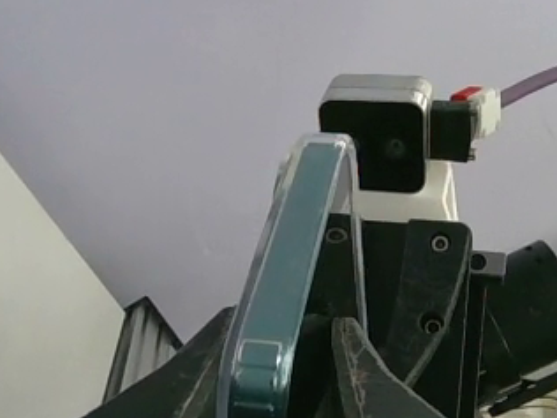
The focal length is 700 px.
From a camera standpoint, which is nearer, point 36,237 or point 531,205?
point 36,237

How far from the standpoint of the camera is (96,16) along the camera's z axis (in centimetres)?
71.8

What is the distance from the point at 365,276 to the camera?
0.804 feet

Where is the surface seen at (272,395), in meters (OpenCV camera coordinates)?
(-0.001, 0.029, 0.107)

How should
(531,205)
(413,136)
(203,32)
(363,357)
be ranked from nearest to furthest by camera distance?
1. (363,357)
2. (413,136)
3. (203,32)
4. (531,205)

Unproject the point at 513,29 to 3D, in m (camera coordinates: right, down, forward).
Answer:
(0.271, -0.207, 0.797)

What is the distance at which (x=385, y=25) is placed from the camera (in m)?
0.772

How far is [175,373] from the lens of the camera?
10.6 centimetres

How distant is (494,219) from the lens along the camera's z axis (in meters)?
0.893

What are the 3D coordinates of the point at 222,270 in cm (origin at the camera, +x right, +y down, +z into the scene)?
(-6.8, 7.7, 85.8)

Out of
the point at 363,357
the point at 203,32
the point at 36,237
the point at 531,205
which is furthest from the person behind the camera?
the point at 531,205

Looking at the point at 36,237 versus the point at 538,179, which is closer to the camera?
the point at 36,237

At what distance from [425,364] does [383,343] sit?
17mm

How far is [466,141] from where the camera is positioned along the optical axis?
0.269m

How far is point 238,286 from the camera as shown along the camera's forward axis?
869 mm

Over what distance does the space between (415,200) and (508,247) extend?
68.6 cm

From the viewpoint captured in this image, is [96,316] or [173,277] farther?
[173,277]

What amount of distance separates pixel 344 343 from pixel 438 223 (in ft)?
0.434

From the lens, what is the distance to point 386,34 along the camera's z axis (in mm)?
776

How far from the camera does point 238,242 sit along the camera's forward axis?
0.847 metres

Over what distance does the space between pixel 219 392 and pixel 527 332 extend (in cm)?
23.3

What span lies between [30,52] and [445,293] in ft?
2.001

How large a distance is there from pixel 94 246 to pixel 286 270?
72.7 cm
